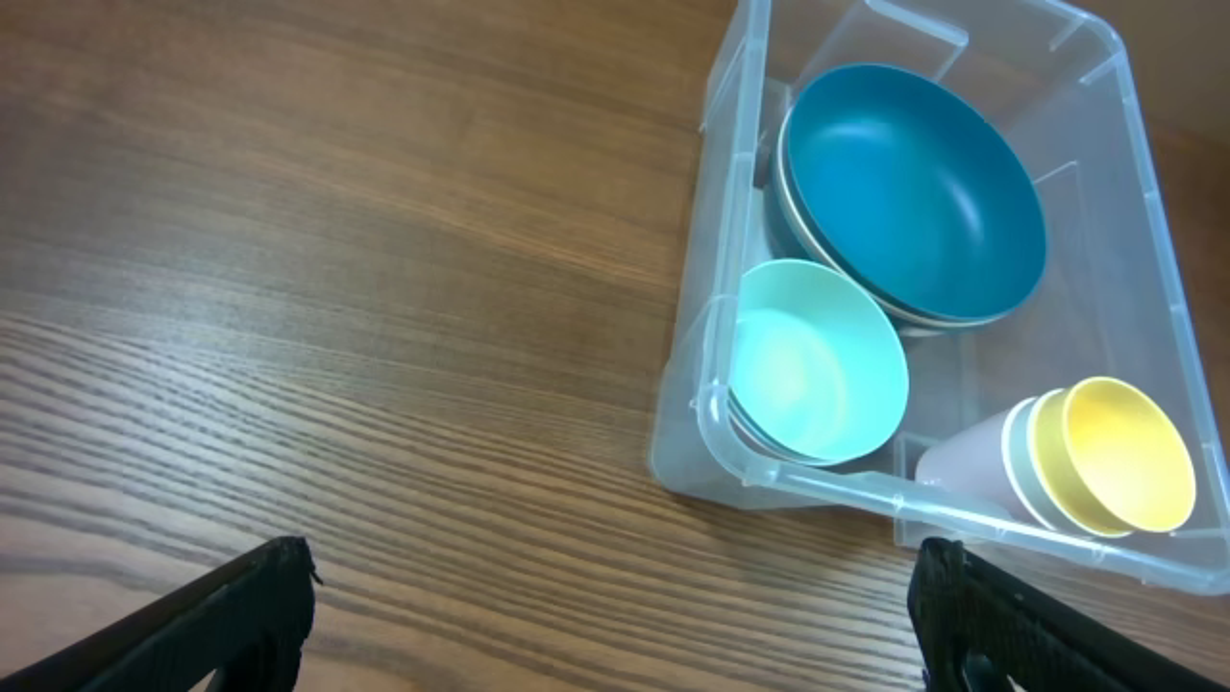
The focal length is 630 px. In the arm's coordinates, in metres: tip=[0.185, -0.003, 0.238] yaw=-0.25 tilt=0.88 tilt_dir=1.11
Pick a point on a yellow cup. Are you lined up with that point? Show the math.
Yellow cup: at (1117, 471)
Spot straight below the gripper: (492, 595)
Error right in the image ≈ 0.284 m
Error up in the image ≈ 0.057 m
Image right, in the arm's axes = (cos(yaw), sin(yaw)) = (cos(-0.25), sin(-0.25)) = (0.969, -0.247)
Image up, in the arm's axes = (-sin(yaw), cos(yaw)) = (0.247, 0.969)
Move = error right · image right + error up · image up = 0.284 · (0.969, -0.247) + 0.057 · (0.247, 0.969) = (0.289, -0.015) m
Goal = tip + move = (0.185, -0.003) + (0.289, -0.015) = (0.474, -0.018) m
Length of the move = √(0.289² + (-0.015)²) = 0.289 m
Lined up (within 0.02 m)? 0.289 ≥ 0.02, so no
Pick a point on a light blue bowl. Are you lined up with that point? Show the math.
Light blue bowl: at (817, 368)
Spot straight below the gripper: (492, 595)
Error right in the image ≈ 0.189 m
Error up in the image ≈ 0.136 m
Image right, in the arm's axes = (cos(yaw), sin(yaw)) = (cos(-0.25), sin(-0.25)) = (0.969, -0.247)
Image up, in the arm's axes = (-sin(yaw), cos(yaw)) = (0.247, 0.969)
Move = error right · image right + error up · image up = 0.189 · (0.969, -0.247) + 0.136 · (0.247, 0.969) = (0.217, 0.085) m
Goal = tip + move = (0.185, -0.003) + (0.217, 0.085) = (0.402, 0.082) m
Length of the move = √(0.217² + 0.085²) = 0.233 m
Lined up (within 0.02 m)? 0.233 ≥ 0.02, so no
